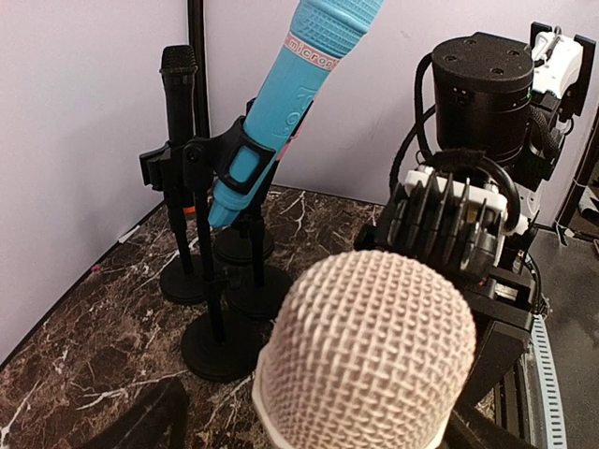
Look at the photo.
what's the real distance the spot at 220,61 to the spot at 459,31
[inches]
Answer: Approx. 22.8 in.
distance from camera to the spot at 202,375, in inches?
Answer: Approx. 14.7 in.
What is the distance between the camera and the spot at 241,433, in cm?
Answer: Approx. 32.2 cm.
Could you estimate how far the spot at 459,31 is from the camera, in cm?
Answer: Approx. 52.6 cm.
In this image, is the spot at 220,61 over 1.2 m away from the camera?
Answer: No.
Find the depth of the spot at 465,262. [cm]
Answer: Approx. 8.0 cm.
